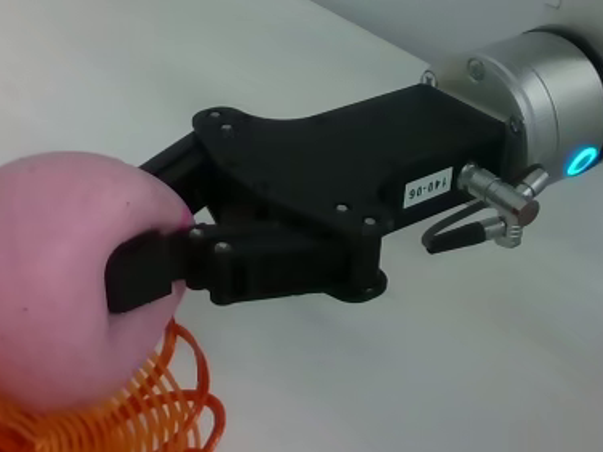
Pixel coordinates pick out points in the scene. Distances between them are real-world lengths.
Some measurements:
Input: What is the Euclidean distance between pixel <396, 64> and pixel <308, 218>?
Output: Looks like 54.3 cm.
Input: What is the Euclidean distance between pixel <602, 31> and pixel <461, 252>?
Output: Looks like 24.5 cm.
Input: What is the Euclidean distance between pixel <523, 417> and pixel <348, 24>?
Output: Looks like 45.6 cm.
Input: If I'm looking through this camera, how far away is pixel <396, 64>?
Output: Approximately 77.7 cm.
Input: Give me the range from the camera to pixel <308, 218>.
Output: 25.4 cm, roughly.
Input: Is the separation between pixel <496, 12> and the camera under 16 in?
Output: no
